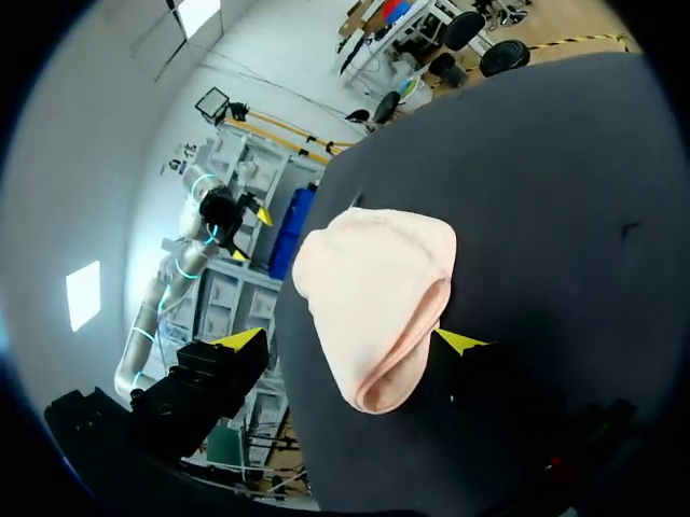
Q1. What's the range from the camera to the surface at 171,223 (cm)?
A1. 189.2

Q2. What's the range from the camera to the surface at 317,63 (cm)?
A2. 191.6

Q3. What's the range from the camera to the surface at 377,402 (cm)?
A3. 19.6

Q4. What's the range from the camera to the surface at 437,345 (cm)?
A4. 9.3

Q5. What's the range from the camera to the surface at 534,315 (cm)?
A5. 11.0

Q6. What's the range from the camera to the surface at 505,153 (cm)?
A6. 16.3

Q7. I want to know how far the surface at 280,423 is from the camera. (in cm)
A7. 241.5

